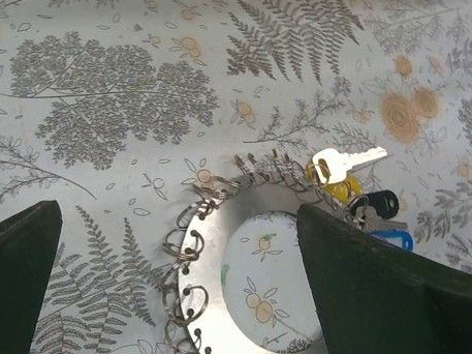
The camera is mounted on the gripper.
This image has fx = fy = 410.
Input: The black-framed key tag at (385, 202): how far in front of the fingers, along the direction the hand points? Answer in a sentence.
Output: In the gripper's forward direction, the gap from the tips to the black-framed key tag at (385, 202) measures 9.3 cm.
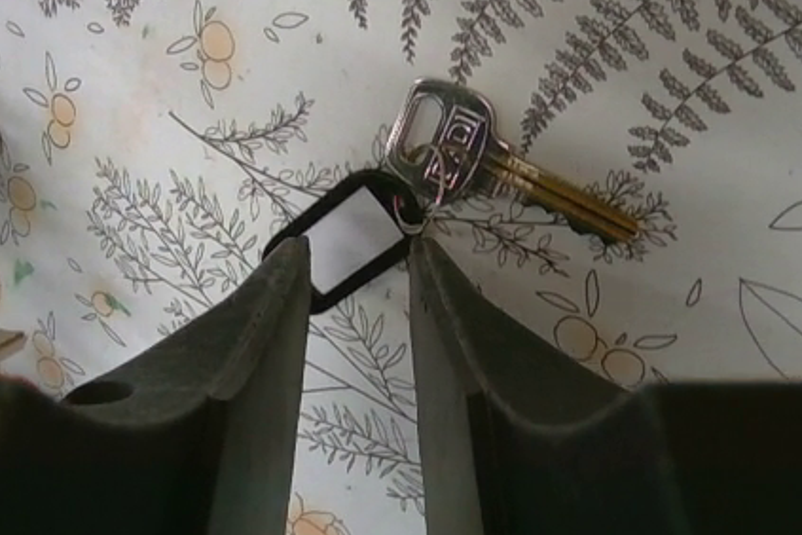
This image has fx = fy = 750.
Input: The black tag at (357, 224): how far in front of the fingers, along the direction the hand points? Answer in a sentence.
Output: In the gripper's forward direction, the gap from the tips to the black tag at (357, 224) measures 1.6 cm.
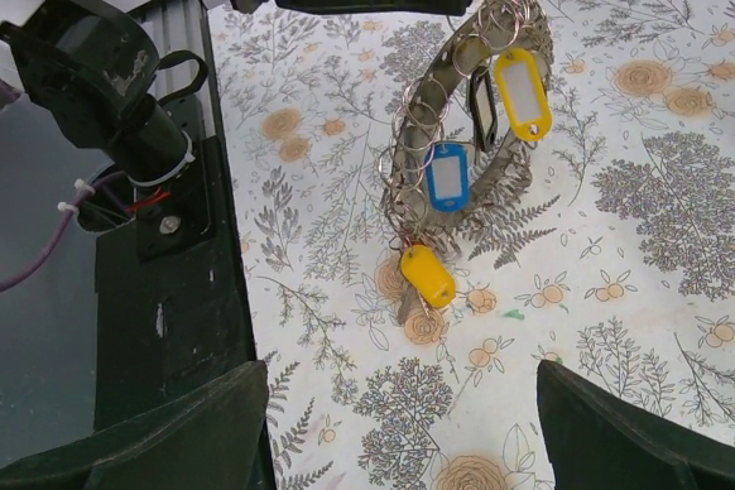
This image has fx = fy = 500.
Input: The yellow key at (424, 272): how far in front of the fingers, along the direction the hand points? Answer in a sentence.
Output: In the gripper's forward direction, the gap from the tips to the yellow key at (424, 272) measures 12.3 cm.
